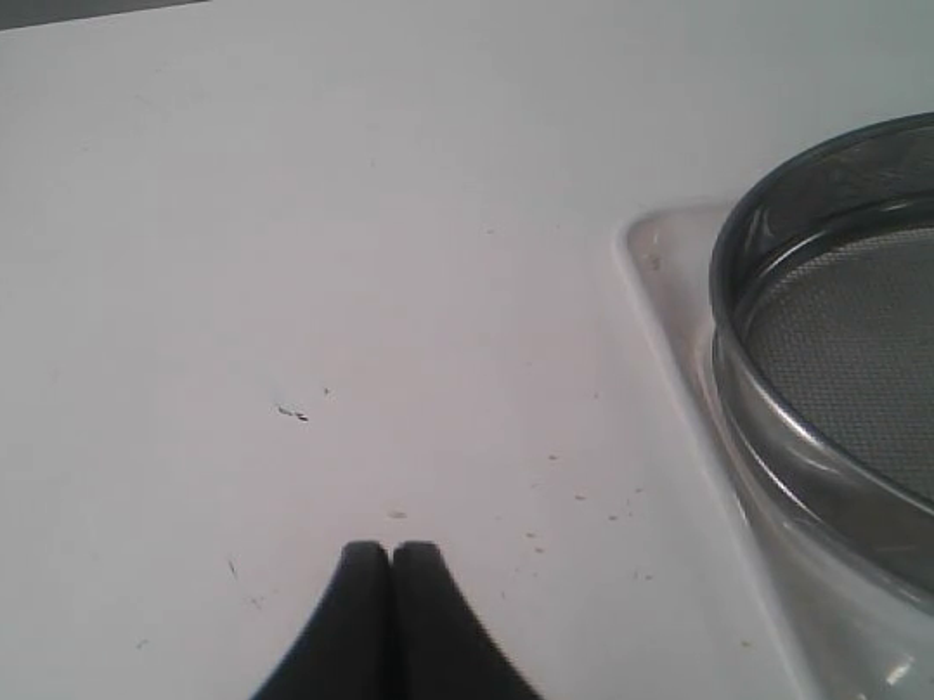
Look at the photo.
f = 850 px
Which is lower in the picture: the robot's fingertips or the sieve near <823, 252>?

The robot's fingertips.

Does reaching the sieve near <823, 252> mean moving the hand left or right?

Right.

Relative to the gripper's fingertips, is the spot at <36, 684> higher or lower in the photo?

Lower.

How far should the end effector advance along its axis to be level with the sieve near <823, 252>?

9.1in.

